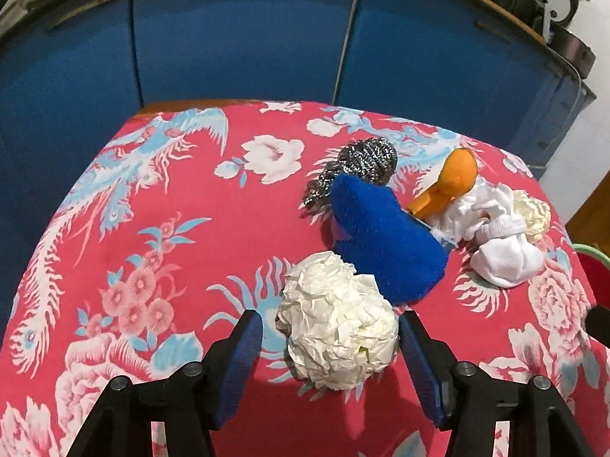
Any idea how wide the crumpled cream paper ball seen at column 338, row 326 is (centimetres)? Just about 4.8 cm.
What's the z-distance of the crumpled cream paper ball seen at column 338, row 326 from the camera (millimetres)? It's roughly 102 mm from the lens.
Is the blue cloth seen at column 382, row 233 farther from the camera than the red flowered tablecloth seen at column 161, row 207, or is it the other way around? The farther one is the red flowered tablecloth.
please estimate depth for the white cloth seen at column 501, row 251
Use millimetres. Roughly 162 mm from the viewpoint.
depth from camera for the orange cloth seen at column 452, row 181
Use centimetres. 15.9 cm.
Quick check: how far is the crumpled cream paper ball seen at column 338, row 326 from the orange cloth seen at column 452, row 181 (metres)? They're about 0.118 m apart.
